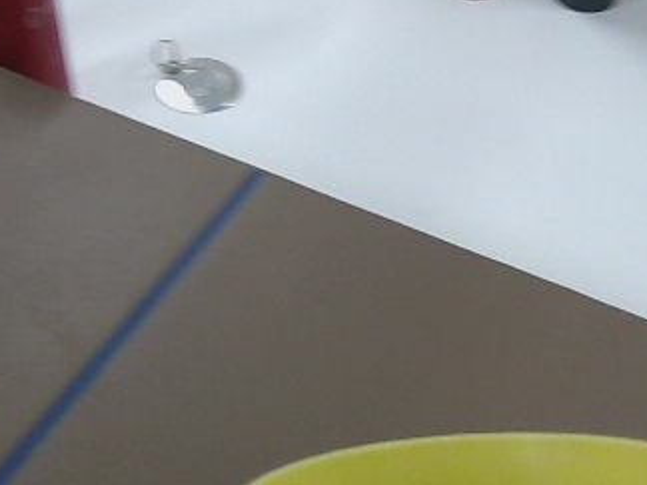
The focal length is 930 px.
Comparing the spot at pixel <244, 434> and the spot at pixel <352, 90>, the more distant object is the spot at pixel <352, 90>.
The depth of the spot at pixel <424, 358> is 50.7 centimetres.
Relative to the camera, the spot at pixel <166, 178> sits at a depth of 57.8 centimetres.
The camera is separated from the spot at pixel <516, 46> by 73.5 centimetres.
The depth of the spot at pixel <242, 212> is 56.3 centimetres.
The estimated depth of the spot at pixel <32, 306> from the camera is 51.4 centimetres.
